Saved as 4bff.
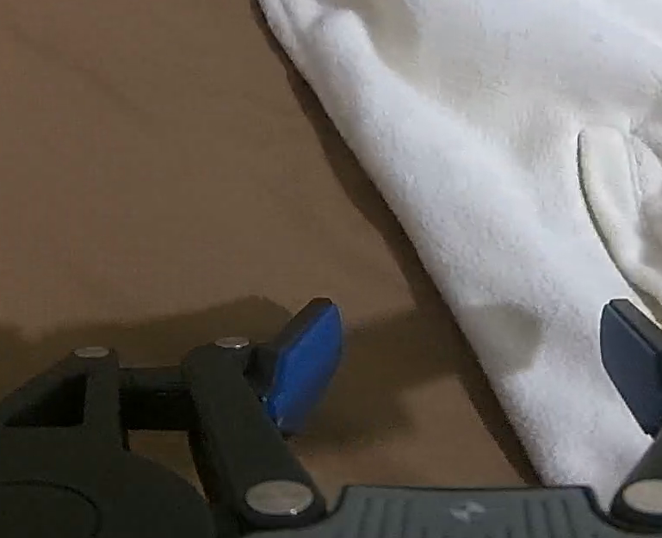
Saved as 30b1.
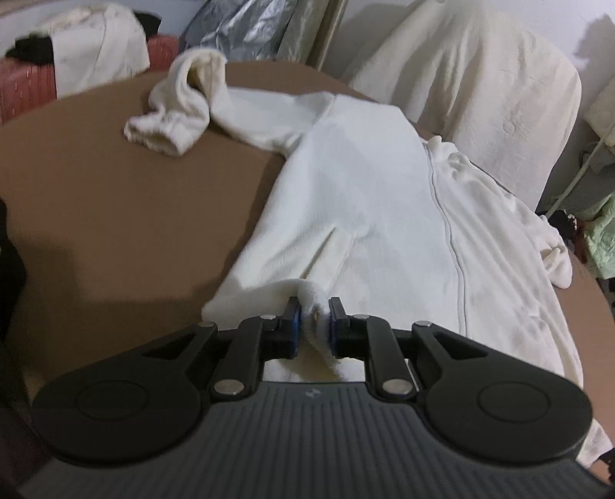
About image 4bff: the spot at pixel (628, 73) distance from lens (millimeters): 175
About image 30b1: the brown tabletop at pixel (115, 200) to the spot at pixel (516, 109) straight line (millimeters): 1088
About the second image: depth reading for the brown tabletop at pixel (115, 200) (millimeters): 217
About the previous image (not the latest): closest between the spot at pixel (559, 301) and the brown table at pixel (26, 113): spot at pixel (559, 301)
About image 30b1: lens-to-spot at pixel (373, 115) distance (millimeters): 443
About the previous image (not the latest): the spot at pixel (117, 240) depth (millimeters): 166
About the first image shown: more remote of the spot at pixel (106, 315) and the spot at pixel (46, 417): spot at pixel (106, 315)
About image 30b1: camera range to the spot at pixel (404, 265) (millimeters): 279
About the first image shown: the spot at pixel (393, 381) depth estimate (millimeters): 161
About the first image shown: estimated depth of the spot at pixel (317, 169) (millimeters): 187
